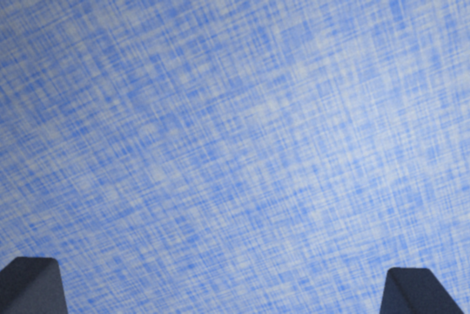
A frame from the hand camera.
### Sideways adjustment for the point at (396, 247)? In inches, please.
Right: 3.0 in

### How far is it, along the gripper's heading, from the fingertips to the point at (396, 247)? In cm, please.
7.4 cm

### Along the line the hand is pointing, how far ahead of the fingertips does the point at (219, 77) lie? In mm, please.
72 mm

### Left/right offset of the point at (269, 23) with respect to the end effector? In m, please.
Right: 0.013 m

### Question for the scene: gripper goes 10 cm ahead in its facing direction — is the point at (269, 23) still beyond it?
No

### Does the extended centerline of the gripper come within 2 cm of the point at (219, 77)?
No

